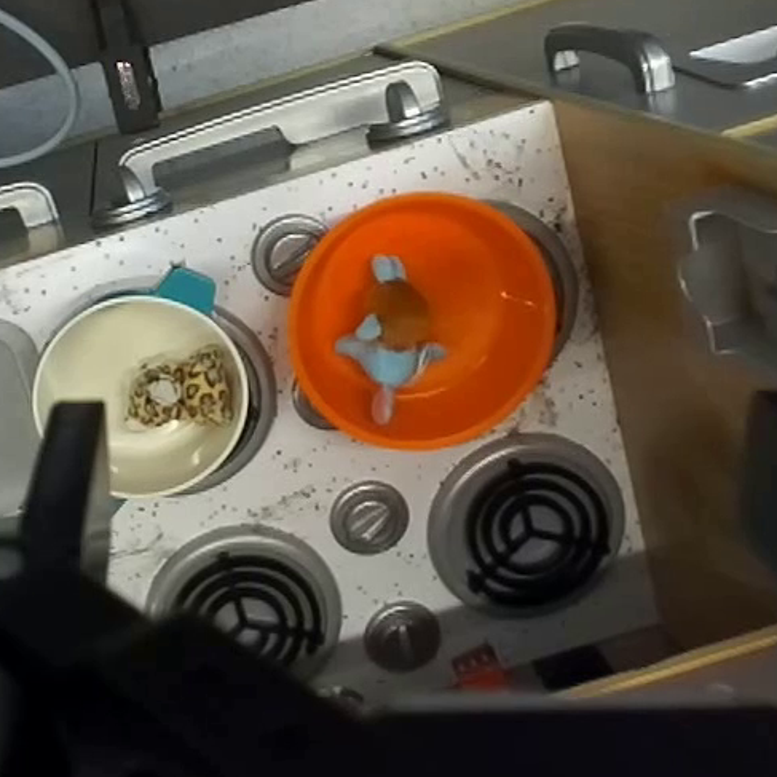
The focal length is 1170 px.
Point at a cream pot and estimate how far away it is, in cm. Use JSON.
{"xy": [90, 366], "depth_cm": 72.5}
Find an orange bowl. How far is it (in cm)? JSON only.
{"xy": [489, 350], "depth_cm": 69.6}
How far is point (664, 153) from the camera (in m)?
0.587
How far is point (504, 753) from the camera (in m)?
0.090
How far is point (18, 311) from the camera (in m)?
0.740
